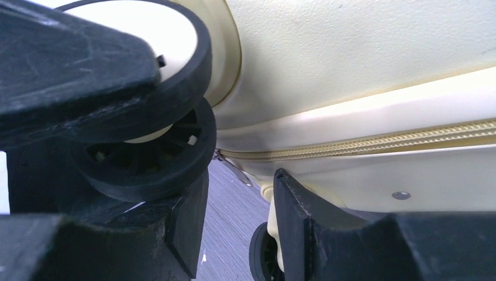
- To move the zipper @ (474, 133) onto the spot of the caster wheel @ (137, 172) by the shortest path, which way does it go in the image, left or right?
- left
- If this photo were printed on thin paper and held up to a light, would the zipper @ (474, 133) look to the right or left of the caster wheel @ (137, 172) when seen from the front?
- right
